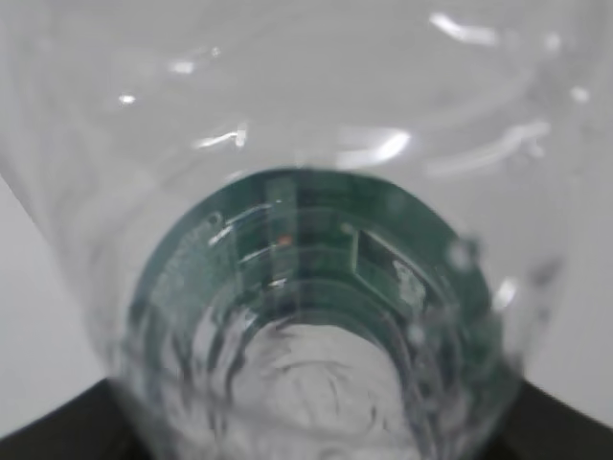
> Let me know whether the spot at column 591, row 382 is farther from the camera than 0.2 m.
Yes.
> Which object lies further away from the lens, the spot at column 59, row 299 or the spot at column 577, row 401?
spot at column 59, row 299
> What is the direct line distance between the spot at column 577, row 401 and the spot at column 17, row 329 in metres?
0.465
> Which has more distance from the camera: the spot at column 17, row 329 or the spot at column 13, row 404?
spot at column 17, row 329
> Given 0.7 m, is the spot at column 21, row 346 nearer the camera than that?
Yes.
> Tell me the distance from the viewpoint to the spot at column 1, row 316. Use metres.
0.403
